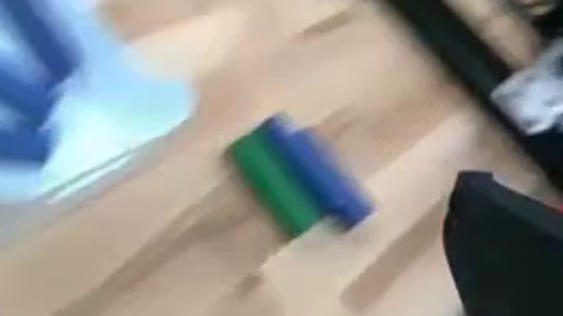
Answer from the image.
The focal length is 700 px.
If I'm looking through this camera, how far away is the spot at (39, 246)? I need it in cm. Roughly 37.4 cm.
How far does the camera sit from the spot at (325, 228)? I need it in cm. That's 50.1 cm.
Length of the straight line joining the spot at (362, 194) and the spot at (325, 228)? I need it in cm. The distance is about 3.5 cm.
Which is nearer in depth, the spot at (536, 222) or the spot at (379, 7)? Going with the spot at (536, 222).
